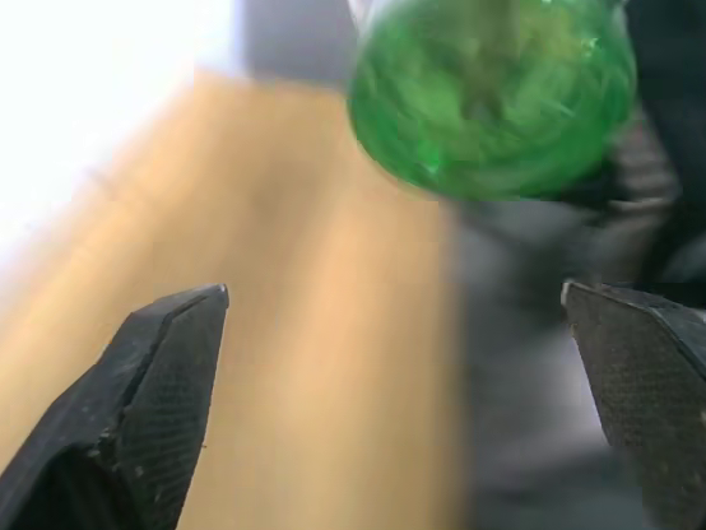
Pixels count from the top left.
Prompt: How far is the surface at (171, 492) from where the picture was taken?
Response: It's about 7.2 cm away.

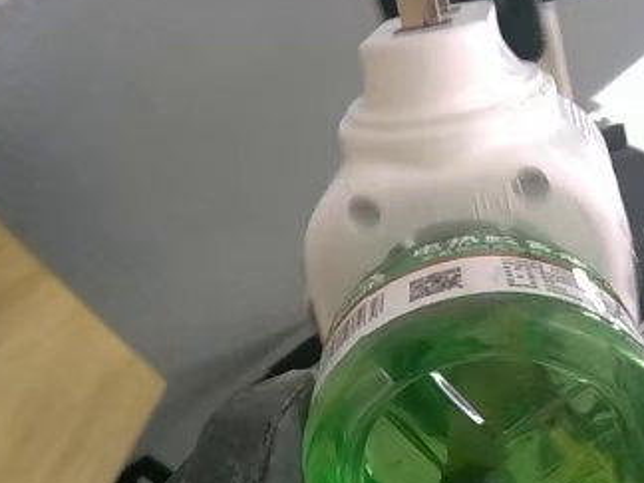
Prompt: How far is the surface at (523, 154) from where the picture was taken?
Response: It's about 11.4 cm away.

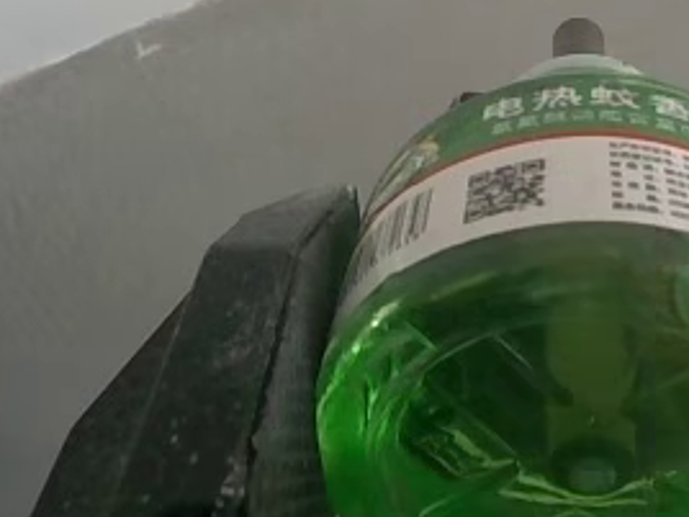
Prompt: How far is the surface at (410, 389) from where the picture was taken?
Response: It's about 7.7 cm away.

